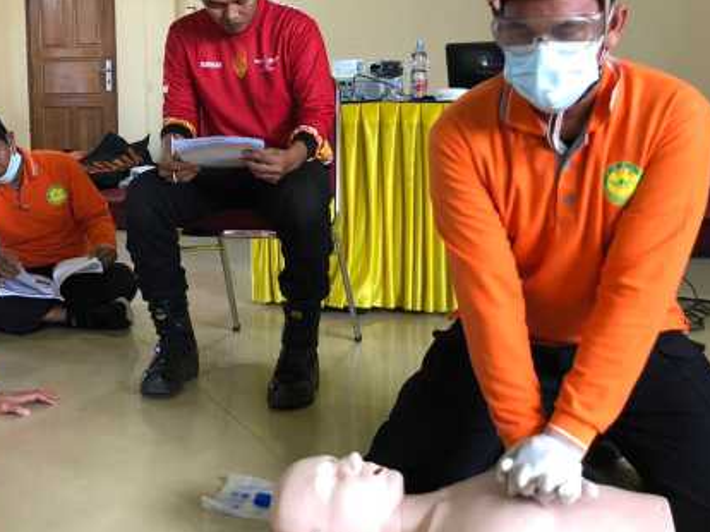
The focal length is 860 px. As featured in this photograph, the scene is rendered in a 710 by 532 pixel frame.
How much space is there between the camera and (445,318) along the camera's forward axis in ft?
9.73

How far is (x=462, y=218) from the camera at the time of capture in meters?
1.30

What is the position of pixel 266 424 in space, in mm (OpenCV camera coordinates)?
(-200, 357, 1975)

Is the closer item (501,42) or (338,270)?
(501,42)

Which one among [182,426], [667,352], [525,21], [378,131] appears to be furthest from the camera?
[378,131]

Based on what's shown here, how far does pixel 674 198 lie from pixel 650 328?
19 cm

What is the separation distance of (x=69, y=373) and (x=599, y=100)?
5.57ft

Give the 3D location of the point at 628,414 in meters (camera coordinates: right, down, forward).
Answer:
(0.44, 0.24, 1.40)

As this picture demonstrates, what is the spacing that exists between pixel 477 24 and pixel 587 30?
4980 millimetres

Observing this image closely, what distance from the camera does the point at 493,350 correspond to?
1.26 metres

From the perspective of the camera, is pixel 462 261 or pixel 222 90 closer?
pixel 462 261

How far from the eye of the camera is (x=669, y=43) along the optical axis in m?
5.54

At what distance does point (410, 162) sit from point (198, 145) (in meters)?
1.01

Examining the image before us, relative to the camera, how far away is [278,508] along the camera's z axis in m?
1.32

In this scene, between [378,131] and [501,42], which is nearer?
[501,42]

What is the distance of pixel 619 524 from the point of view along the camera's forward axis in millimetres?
1166

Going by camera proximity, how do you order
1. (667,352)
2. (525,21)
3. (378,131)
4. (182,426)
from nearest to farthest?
(525,21) → (667,352) → (182,426) → (378,131)

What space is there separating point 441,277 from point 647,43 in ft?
11.4

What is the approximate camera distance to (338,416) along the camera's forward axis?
2.02 meters

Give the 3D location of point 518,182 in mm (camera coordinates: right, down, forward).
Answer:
(250, -127, 1301)

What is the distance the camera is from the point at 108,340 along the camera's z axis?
2.73 m

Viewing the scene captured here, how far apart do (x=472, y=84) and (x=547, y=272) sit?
2076 mm

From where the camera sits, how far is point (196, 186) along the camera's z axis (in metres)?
2.21
